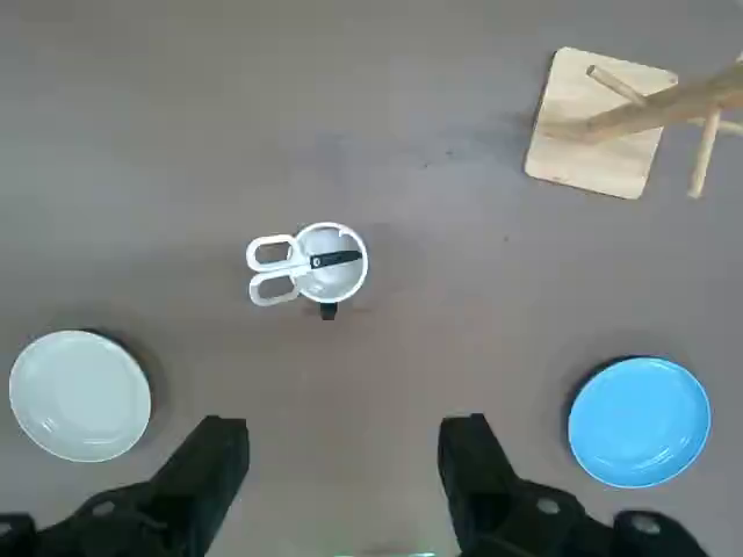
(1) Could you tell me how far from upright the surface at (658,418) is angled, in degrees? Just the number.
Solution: 86
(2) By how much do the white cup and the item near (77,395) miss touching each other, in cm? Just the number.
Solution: 24.0
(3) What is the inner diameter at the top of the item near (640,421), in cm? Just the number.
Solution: 18.3
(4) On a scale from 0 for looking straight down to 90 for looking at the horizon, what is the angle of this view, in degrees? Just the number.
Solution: 10
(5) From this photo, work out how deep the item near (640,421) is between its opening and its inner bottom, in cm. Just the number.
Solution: 1.7
